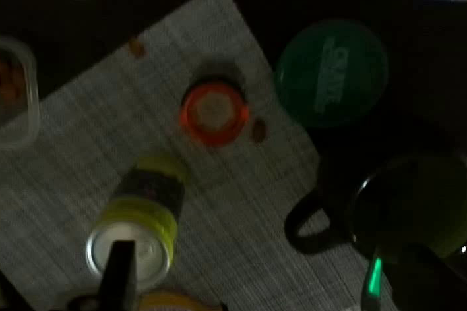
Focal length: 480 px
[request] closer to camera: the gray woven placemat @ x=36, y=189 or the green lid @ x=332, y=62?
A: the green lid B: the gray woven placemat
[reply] A
